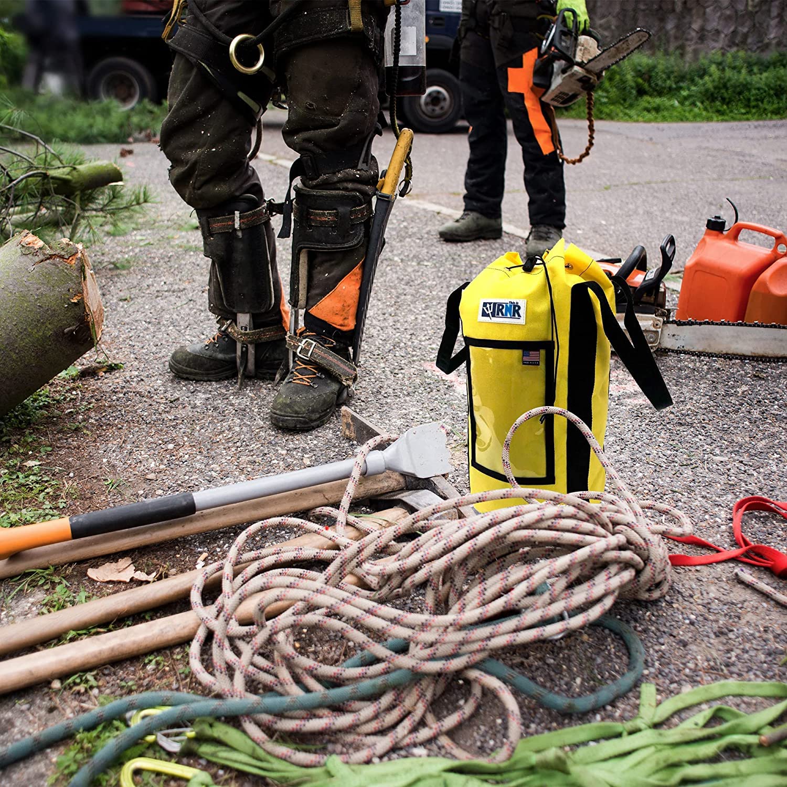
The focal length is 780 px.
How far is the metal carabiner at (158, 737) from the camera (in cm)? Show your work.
Edges: (136, 710), (179, 751)
Actual span ≈ 10.3 cm
Apparent span = sqrt((179 - 136)^2 + (751 - 710)^2) = 59 px
Distance = focal length * actual span / apparent span = 780 * 10.3 / 59 = 136.2 cm
